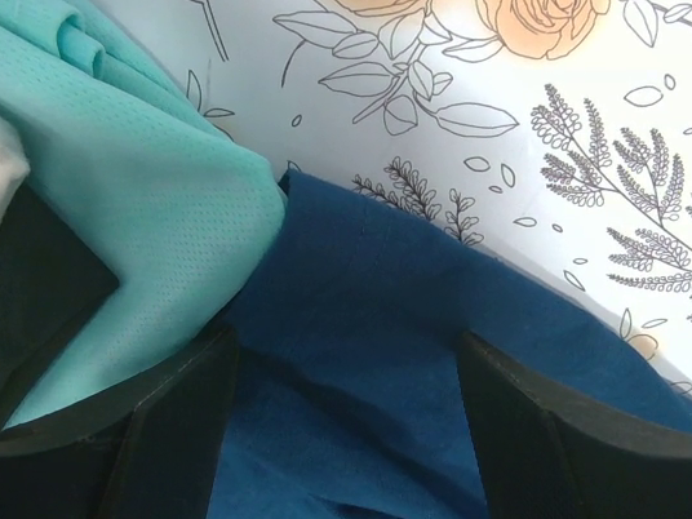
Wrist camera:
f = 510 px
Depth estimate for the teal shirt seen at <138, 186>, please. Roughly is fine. 116mm
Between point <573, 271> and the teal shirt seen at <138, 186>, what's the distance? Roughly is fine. 117mm
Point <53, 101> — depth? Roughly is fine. 100mm
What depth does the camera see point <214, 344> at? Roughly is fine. 131mm
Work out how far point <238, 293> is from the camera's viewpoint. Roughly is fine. 129mm
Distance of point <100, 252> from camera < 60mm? no
